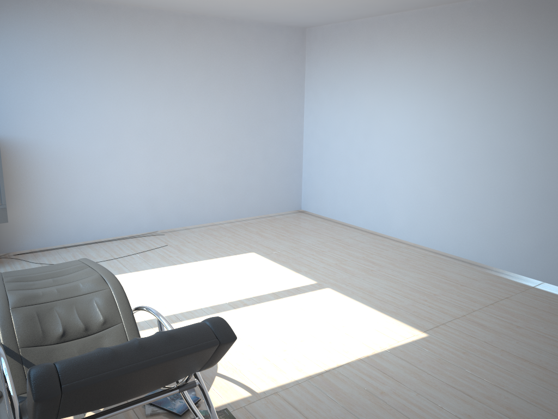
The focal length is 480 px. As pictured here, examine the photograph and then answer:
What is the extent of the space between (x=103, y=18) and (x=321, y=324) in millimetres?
4426

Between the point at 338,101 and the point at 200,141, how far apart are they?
2.12 meters

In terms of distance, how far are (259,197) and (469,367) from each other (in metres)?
4.69

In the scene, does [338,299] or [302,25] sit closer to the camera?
[338,299]

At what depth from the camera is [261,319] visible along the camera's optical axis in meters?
4.13

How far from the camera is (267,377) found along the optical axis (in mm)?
3275

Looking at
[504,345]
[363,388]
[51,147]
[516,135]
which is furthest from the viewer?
[51,147]

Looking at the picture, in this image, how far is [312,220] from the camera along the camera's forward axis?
7.60 meters

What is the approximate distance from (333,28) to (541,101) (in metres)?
3.29

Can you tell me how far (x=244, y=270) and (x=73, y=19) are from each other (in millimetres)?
3511

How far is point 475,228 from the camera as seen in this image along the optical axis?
5576 millimetres

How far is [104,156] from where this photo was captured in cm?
610

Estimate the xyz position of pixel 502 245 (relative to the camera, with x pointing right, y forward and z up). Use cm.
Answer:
(247, 533, -40)

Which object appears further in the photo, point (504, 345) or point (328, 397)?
point (504, 345)

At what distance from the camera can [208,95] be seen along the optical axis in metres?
6.77

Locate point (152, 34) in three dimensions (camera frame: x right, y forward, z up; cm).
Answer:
(-161, 617, 223)

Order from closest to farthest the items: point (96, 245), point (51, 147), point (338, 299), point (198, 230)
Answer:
point (338, 299)
point (51, 147)
point (96, 245)
point (198, 230)

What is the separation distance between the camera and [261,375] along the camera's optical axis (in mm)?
3293

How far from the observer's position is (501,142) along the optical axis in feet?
17.1

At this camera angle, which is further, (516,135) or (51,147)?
(51,147)

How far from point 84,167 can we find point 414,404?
4.73m

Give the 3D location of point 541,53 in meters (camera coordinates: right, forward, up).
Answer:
(2.59, 4.76, 1.54)

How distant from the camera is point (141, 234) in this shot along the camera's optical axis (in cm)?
658
